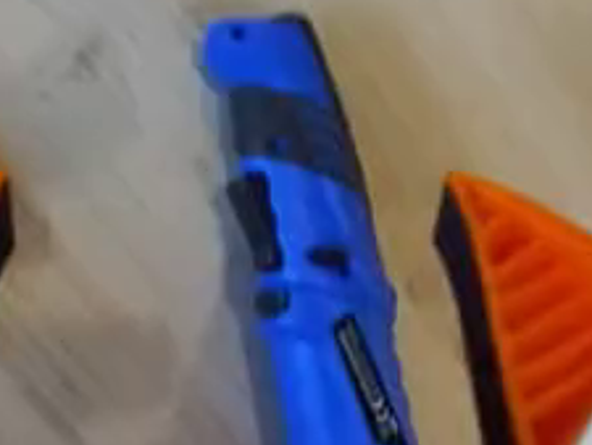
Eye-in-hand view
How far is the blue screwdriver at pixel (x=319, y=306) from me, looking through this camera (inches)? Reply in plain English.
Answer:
The distance between the lens and the blue screwdriver at pixel (x=319, y=306) is 13.2 in.
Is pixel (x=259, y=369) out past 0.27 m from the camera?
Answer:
Yes
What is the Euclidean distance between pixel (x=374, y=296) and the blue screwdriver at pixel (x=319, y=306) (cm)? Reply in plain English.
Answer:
Straight-line distance, pixel (x=374, y=296) to the blue screwdriver at pixel (x=319, y=306): 2.2 cm.
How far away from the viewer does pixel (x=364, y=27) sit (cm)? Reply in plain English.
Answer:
Seen from the camera, pixel (x=364, y=27) lies at a depth of 39.1 cm.
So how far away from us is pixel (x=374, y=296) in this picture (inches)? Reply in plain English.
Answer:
Pixel (x=374, y=296) sits 13.6 in from the camera.
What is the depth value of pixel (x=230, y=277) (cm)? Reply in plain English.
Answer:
The depth of pixel (x=230, y=277) is 36.1 cm.
